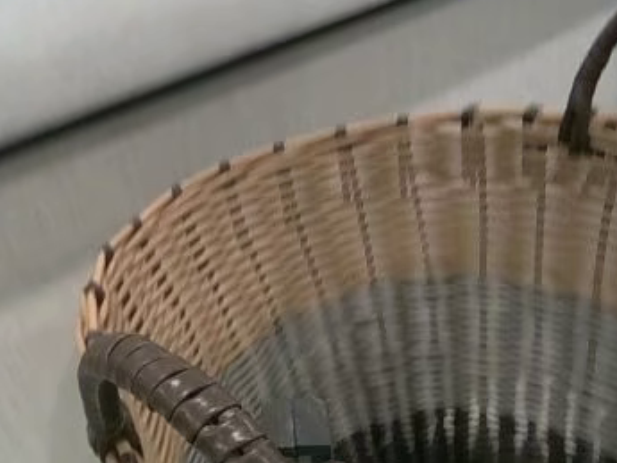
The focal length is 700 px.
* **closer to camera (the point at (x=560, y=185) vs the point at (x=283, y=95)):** The point at (x=560, y=185).
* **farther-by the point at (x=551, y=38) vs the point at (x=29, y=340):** 386mm.
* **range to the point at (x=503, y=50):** 850mm.
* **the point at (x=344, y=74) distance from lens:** 683mm.
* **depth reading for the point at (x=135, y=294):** 366mm.
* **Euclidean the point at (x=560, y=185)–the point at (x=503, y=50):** 465mm.
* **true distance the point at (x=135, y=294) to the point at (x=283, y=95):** 322mm.
